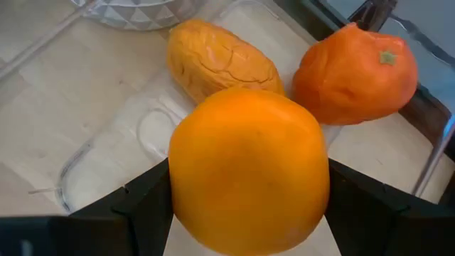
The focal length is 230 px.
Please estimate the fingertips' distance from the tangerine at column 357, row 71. 3in.
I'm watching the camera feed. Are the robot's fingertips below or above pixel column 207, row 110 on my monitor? Below.
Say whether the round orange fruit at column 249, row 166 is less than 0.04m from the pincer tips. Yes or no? Yes.
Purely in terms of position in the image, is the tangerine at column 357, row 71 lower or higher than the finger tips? Higher.
